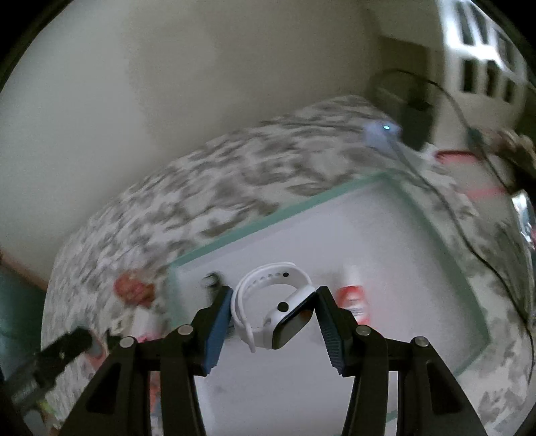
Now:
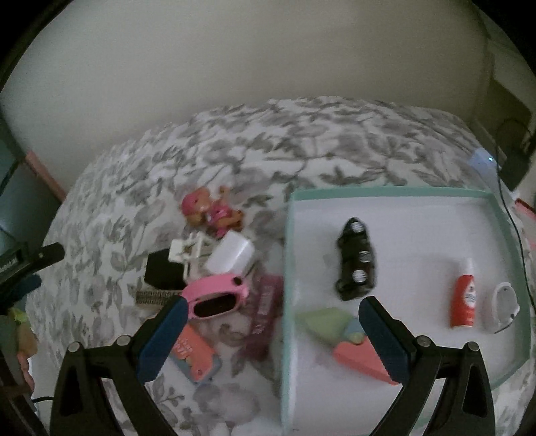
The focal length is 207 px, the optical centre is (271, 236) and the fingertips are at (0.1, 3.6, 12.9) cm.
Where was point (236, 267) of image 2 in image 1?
[146, 332]
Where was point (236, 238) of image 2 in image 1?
[140, 312]
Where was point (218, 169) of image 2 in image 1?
[134, 250]
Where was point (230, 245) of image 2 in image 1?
[138, 317]
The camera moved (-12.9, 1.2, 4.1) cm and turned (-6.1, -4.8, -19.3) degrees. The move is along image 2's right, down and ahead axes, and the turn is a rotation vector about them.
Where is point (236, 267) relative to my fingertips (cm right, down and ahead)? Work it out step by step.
In image 1: (146, 332)
Lens distortion: too large to triangulate
Depth: about 17.7 cm
Right of the camera = (x - centre x) * depth / focal length = (236 - 271) * 17.7 / 207 = -3.0 cm
Down from the camera = (y - centre y) * depth / focal length = (267 - 236) * 17.7 / 207 = 2.7 cm
From the fingertips = (right, down, depth) - fingertips = (-3.0, 2.7, 17.7) - (0.1, 3.6, 12.9) = (-3.1, -0.9, 4.8) cm
Would closing now pinch that exact spot? no
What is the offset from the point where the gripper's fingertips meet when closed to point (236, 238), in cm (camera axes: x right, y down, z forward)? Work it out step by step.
In image 1: (140, 312)
Lens distortion: too large to triangulate
Depth: about 18.0 cm
Right of the camera = (x - centre x) * depth / focal length = (236 - 271) * 18.0 / 207 = -3.0 cm
Down from the camera = (y - centre y) * depth / focal length = (238 - 236) * 18.0 / 207 = 0.2 cm
From the fingertips = (right, down, depth) - fingertips = (-3.0, 0.2, 18.0) - (0.1, 3.6, 12.9) = (-3.1, -3.4, 5.1) cm
Would closing now pinch that exact spot? no
